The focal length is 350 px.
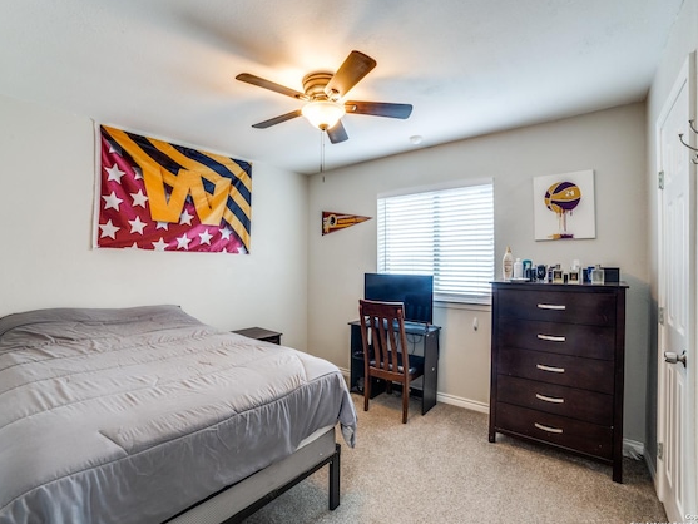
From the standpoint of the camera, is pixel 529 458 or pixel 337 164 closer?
pixel 529 458

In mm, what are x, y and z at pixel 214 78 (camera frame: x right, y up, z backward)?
(-847, 1156, -2180)

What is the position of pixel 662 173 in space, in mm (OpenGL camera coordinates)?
(1763, 499, -2043)

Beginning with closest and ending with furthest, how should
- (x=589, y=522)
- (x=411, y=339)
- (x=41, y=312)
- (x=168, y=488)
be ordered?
(x=168, y=488), (x=589, y=522), (x=41, y=312), (x=411, y=339)

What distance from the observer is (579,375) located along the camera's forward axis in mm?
2335

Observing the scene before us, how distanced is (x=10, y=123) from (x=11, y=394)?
2.11 m

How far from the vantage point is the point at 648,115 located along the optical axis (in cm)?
247

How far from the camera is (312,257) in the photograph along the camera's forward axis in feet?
15.0

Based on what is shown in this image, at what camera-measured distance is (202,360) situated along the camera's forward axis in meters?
2.02

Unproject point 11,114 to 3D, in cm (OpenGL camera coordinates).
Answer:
(-243, 106, -244)

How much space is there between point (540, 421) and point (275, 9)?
2.93m

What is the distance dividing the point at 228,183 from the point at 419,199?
80.0 inches

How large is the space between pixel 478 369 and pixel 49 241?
3716mm

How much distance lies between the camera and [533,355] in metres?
2.50

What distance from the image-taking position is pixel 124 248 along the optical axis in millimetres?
3010

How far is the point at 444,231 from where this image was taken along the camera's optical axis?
11.5ft

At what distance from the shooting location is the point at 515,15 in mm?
1674

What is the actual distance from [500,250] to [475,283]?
1.27 ft

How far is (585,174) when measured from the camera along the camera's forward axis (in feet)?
9.03

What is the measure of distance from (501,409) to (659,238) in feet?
4.89

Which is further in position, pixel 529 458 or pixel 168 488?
pixel 529 458

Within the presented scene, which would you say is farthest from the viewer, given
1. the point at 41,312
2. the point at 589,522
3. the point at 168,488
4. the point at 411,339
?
the point at 411,339

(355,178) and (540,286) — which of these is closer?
(540,286)
